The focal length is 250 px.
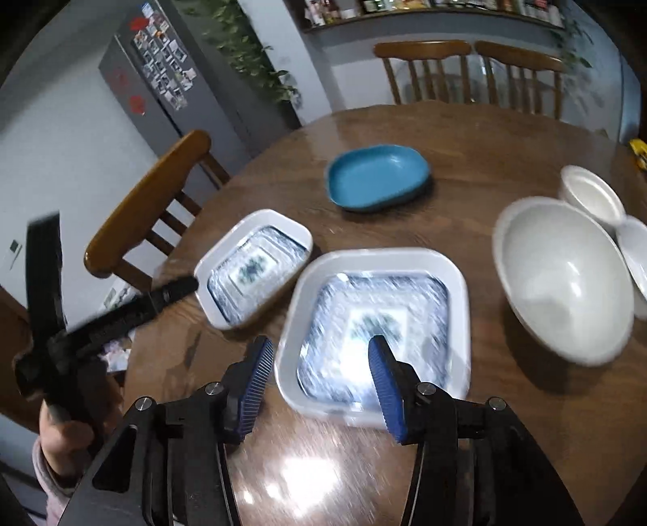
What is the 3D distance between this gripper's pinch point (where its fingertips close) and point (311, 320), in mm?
89

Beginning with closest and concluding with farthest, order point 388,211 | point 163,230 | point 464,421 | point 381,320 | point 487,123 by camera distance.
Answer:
1. point 464,421
2. point 381,320
3. point 388,211
4. point 487,123
5. point 163,230

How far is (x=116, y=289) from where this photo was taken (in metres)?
1.136

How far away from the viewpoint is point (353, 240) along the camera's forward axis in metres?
0.254

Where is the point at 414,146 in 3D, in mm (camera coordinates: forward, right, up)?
(325, 142, 198)

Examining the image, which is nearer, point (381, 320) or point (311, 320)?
point (381, 320)

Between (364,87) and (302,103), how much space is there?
34.9cm

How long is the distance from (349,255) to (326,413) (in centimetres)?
14.0

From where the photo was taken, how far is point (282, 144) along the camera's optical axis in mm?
500

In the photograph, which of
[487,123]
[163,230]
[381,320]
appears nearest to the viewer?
[381,320]

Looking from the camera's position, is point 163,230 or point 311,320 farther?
point 163,230

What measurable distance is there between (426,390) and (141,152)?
1895 mm

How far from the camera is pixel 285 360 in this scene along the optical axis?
0.624ft

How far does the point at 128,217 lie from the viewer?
0.406 metres

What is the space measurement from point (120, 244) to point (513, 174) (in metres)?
0.683

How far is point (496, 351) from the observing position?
0.471 ft

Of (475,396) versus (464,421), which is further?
(475,396)

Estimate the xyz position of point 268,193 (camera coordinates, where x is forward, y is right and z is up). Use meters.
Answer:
(0.378, -0.085, 0.132)

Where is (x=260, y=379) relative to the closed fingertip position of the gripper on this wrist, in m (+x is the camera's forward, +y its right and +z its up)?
(-0.047, -0.023, 0.000)

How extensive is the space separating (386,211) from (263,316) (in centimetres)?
17.2

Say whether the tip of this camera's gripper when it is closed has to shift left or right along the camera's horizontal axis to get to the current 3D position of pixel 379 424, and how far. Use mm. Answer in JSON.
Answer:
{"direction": "right", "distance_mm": 38}

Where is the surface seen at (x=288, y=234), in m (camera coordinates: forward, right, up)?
(0.288, -0.038, 0.049)

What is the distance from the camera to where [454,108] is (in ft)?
1.218

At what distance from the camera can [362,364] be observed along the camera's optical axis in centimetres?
17.7

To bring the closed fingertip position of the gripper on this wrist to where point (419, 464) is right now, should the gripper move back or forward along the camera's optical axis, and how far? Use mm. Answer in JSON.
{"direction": "back", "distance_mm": 84}

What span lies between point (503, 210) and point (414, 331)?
0.552 ft

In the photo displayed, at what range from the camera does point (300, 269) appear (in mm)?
244
